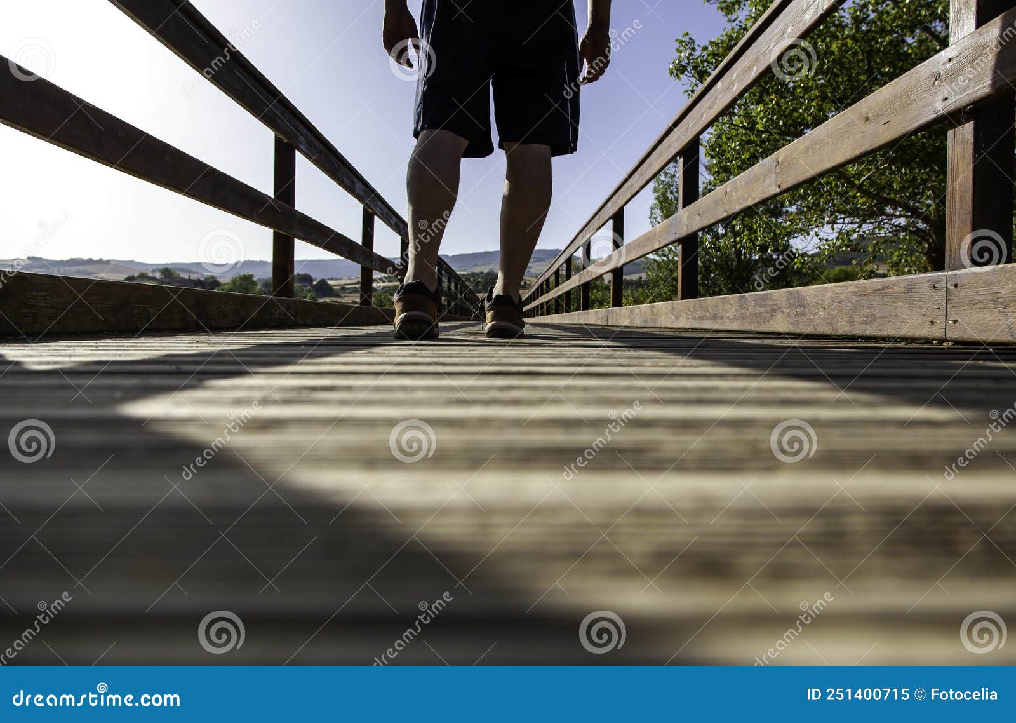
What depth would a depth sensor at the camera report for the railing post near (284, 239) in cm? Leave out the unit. 321.0
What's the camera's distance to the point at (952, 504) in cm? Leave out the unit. 73.7
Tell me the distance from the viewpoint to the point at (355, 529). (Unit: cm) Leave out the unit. 70.9
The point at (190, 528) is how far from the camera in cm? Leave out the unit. 71.4
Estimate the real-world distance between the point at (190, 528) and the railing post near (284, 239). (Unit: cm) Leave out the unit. 269.6
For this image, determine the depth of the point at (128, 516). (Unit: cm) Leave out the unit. 72.3
